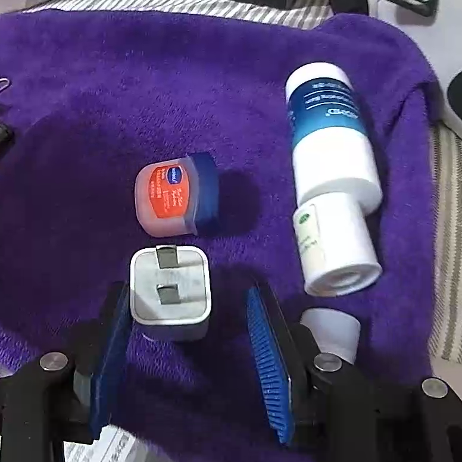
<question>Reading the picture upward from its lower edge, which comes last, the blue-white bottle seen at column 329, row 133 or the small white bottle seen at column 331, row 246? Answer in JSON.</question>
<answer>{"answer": "the blue-white bottle"}</answer>
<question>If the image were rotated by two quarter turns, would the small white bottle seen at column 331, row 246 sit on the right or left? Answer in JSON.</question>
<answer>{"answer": "left"}</answer>
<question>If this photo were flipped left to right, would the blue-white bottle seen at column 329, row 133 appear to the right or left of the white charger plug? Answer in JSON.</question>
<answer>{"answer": "left"}</answer>
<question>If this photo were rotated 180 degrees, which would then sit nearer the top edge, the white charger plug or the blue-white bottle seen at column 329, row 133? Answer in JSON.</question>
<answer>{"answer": "the white charger plug"}</answer>
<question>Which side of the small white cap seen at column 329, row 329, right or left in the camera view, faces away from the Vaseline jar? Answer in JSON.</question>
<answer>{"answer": "right"}</answer>
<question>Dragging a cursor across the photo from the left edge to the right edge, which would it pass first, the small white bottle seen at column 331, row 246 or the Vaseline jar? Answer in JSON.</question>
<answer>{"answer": "the Vaseline jar"}</answer>
